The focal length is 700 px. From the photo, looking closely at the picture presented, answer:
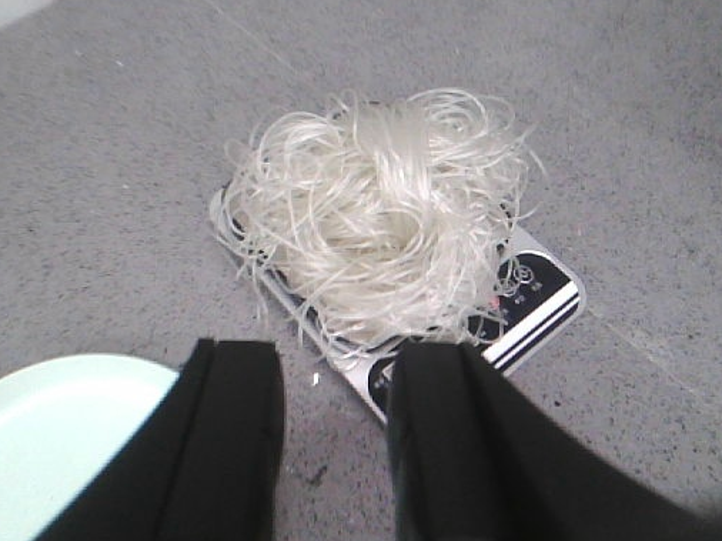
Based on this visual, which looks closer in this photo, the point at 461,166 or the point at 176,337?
the point at 461,166

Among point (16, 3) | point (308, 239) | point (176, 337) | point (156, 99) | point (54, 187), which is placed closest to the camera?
point (308, 239)

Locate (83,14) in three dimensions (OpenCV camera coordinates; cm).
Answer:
(-22.7, -20.9, 55.8)

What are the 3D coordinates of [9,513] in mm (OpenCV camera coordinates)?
(-178, 122, 359)

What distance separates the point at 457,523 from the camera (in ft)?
0.260

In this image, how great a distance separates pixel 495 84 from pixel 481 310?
237mm

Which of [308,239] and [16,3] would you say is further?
[16,3]

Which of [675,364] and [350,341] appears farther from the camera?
[675,364]

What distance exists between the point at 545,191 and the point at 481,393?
40.4cm

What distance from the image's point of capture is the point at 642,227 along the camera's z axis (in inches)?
18.42

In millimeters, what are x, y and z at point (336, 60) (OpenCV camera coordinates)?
(-20, -165, 541)

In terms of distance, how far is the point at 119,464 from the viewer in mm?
82

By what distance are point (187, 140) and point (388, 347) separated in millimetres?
220

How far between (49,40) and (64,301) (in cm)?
24.3

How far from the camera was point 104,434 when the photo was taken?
380mm

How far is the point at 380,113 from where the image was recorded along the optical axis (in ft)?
1.225

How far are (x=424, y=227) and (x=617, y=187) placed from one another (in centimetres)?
19.5

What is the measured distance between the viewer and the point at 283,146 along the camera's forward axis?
37.3 cm

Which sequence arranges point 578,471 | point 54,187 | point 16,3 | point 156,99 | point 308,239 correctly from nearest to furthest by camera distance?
point 578,471 → point 308,239 → point 54,187 → point 156,99 → point 16,3

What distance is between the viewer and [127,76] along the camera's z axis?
0.525m

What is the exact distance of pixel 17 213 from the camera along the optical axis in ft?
1.499

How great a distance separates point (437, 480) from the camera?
8.5 centimetres

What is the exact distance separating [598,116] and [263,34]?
26.7 cm
